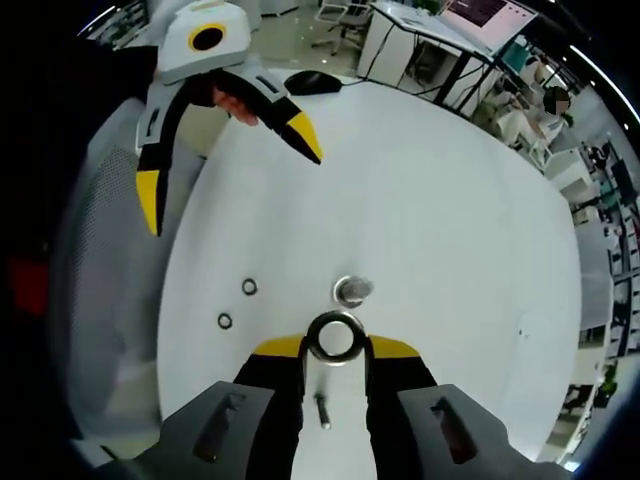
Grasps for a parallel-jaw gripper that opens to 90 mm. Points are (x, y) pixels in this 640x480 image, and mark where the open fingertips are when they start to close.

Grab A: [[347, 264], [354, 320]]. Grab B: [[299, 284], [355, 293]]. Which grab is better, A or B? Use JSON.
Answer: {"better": "A", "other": "finger_hits_object"}

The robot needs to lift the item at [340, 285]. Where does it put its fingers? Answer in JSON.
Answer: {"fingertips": [[330, 293], [377, 289]]}

